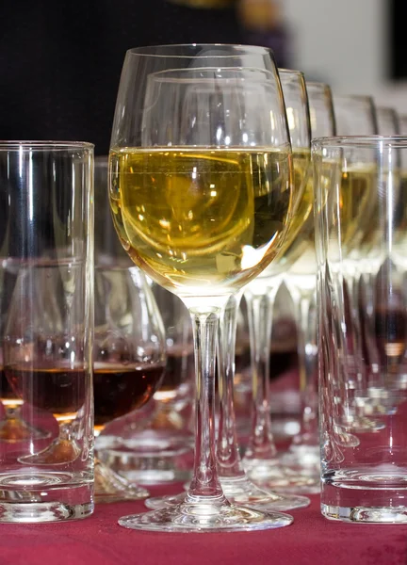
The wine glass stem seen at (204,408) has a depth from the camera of 76 centimetres.
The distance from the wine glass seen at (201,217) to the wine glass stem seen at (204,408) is 8 centimetres.
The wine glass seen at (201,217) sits 74 centimetres from the camera.
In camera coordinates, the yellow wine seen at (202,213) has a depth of 74 centimetres.
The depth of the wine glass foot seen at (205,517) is 74 centimetres.
